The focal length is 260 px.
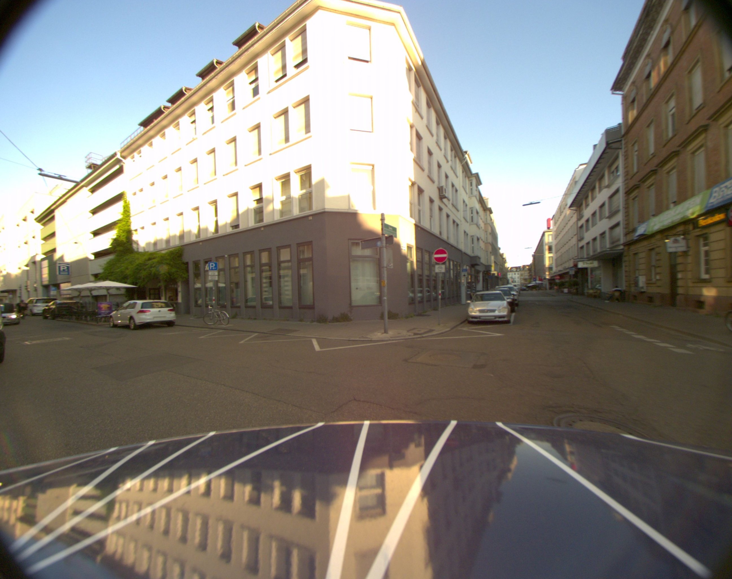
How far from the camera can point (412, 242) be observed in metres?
14.0

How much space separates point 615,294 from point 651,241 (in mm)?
5663

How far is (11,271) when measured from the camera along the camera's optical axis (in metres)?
52.2

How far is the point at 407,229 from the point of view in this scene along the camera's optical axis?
44.3 feet

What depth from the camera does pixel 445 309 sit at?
18645mm

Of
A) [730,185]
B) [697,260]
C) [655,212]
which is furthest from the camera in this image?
[655,212]

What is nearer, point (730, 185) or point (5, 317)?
point (5, 317)

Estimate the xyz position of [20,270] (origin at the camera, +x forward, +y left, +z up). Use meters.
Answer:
(53.14, 71.74, 4.53)

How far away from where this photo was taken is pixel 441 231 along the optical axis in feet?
64.3

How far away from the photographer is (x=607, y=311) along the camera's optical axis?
15.5 meters

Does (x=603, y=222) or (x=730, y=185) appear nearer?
(x=730, y=185)

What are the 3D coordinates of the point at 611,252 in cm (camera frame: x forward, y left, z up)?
(2019, -1920, 317)

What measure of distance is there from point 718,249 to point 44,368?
2322 cm

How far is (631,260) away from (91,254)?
171ft

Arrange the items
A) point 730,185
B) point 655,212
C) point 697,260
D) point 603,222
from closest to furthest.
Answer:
1. point 730,185
2. point 697,260
3. point 655,212
4. point 603,222

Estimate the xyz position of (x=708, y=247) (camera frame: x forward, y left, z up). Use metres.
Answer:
(11.05, -14.64, 1.91)

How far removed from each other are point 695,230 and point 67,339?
2803cm

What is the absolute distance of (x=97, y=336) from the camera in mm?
11921

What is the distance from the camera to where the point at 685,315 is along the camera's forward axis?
12.1 meters

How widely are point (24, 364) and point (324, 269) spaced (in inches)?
369

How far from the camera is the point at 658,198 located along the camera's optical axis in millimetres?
14973

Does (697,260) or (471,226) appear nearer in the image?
(697,260)

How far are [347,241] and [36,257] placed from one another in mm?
64911
